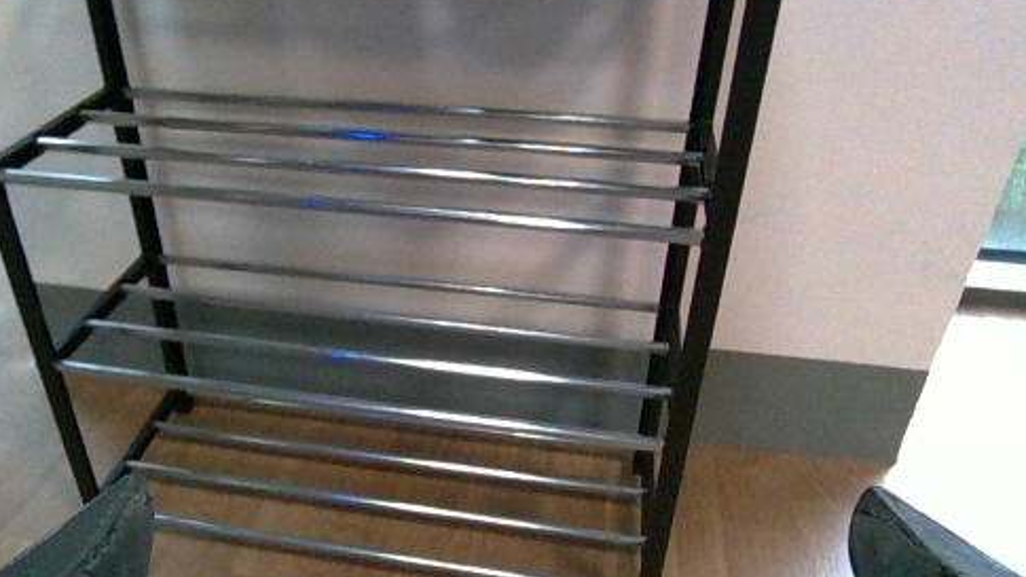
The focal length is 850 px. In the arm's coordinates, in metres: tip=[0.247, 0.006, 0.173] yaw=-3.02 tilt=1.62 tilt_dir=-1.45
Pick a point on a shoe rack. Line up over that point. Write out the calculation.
Shoe rack: pixel (709, 225)
Spot straight below the gripper: below the picture
Error right in the picture ≈ 0.150 m
Error up in the picture ≈ 0.388 m
Picture right, in the arm's axes = (cos(yaw), sin(yaw)) = (cos(-3.02), sin(-3.02)) = (-0.993, -0.121)
Picture up, in the arm's axes = (-sin(yaw), cos(yaw)) = (0.121, -0.993)
Move = error right · picture right + error up · picture up = 0.150 · (-0.993, -0.121) + 0.388 · (0.121, -0.993) = (-0.102, -0.403) m
Target = tip + move = (0.247, 0.006) + (-0.102, -0.403) = (0.145, -0.397) m
Length of the move = √((-0.102)² + (-0.403)²) = 0.416 m
Already lined up (within 0.02 m)? 0.416 ≥ 0.02, so no
